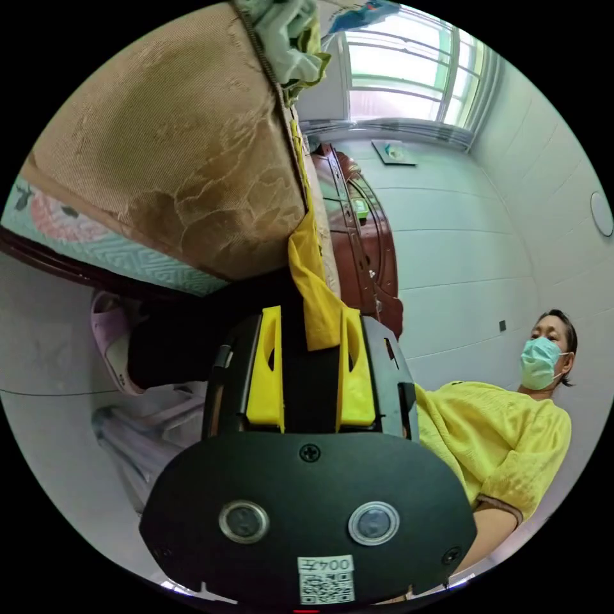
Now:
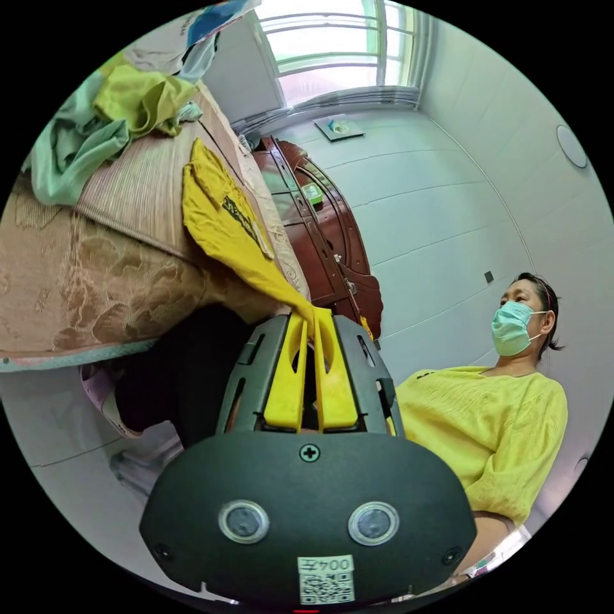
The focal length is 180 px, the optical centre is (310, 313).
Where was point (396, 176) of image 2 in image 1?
[438, 212]
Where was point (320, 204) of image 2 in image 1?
[364, 220]
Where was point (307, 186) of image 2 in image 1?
[356, 200]
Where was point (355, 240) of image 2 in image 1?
[390, 262]
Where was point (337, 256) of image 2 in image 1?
[371, 272]
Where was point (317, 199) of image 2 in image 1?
[363, 215]
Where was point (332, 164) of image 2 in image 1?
[382, 186]
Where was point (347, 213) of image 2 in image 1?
[388, 234]
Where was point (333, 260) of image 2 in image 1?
[367, 275]
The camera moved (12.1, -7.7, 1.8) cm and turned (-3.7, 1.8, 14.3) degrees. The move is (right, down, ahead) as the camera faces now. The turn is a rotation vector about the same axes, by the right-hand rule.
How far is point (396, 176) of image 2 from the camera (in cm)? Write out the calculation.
Same point in image 1: (438, 212)
Lens distortion: too large to triangulate
Estimated depth ≈ 129.4 cm
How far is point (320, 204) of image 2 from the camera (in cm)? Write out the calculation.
Same point in image 1: (364, 220)
Lens distortion: too large to triangulate
Estimated depth ≈ 131.3 cm
